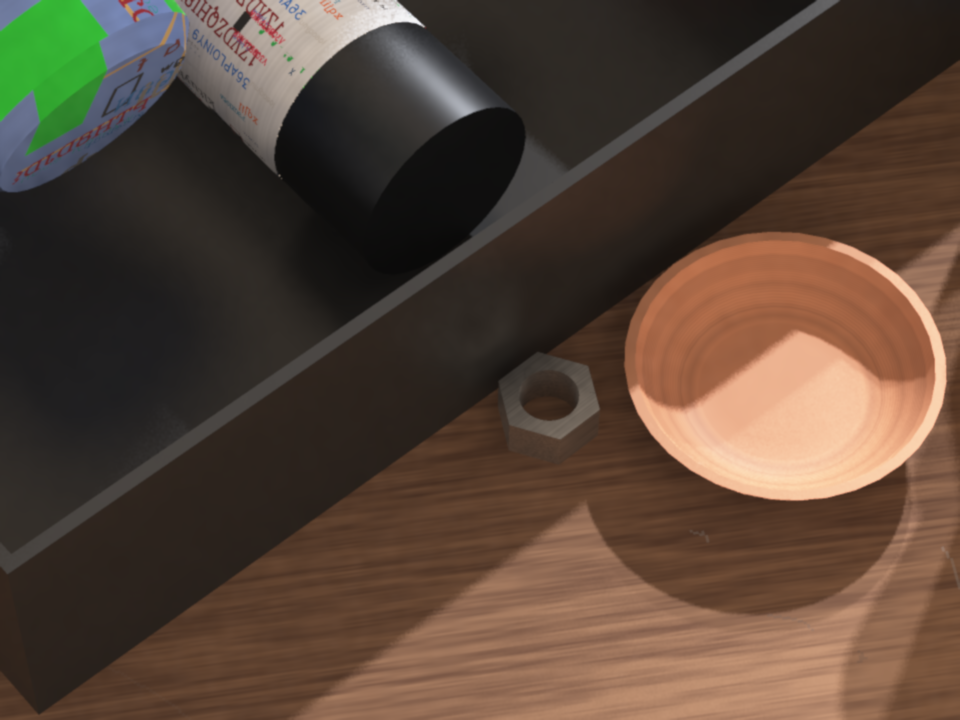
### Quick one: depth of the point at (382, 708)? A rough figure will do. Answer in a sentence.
It's about 88 centimetres away.

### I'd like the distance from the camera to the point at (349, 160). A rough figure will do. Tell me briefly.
About 92 centimetres.

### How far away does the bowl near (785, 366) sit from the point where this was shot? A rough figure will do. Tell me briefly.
94 centimetres.

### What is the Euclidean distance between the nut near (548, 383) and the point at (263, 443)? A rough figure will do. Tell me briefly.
Close to 10 centimetres.

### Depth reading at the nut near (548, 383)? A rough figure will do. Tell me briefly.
About 93 centimetres.

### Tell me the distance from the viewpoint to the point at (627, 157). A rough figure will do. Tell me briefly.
90 centimetres, roughly.

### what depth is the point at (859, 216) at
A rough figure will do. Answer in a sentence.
It's about 97 centimetres away.

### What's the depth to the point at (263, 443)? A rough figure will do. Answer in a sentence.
It's roughly 86 centimetres from the lens.

